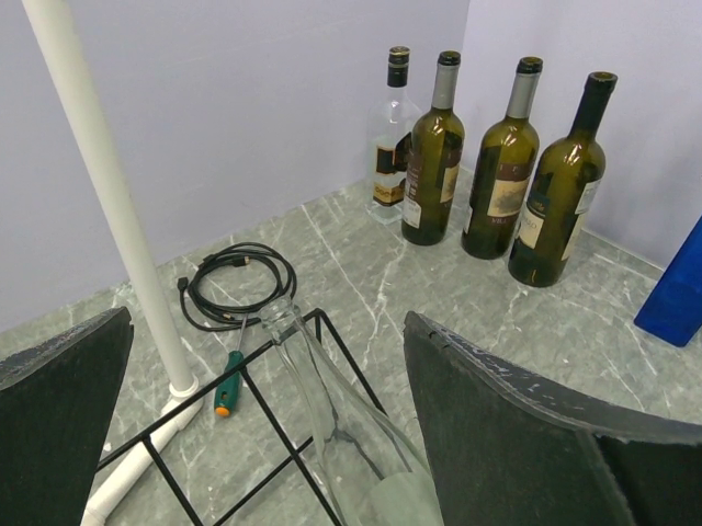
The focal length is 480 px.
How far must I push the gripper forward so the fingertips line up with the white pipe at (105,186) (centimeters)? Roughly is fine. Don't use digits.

twenty centimetres

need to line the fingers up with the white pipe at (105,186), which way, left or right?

left

